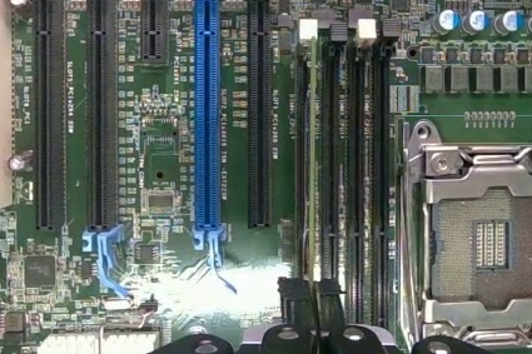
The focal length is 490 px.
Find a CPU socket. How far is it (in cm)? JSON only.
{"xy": [495, 275], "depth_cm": 20.2}
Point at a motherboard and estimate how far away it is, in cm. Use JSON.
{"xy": [192, 106], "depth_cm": 19.8}
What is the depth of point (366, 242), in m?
0.200
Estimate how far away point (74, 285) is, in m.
0.195
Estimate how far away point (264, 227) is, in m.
0.199
